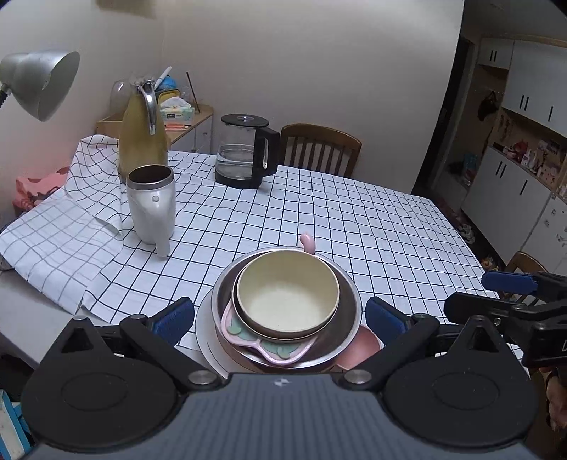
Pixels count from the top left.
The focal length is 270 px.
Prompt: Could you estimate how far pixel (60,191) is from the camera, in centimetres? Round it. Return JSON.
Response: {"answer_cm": 49}

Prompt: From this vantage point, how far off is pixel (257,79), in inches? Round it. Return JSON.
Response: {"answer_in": 48}

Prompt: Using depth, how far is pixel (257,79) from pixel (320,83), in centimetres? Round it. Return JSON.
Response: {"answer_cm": 33}

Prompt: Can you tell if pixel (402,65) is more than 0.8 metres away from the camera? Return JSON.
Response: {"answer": true}

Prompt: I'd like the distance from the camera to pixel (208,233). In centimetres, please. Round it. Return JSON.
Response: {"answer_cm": 53}

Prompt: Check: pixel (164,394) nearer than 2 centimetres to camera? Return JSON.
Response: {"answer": false}

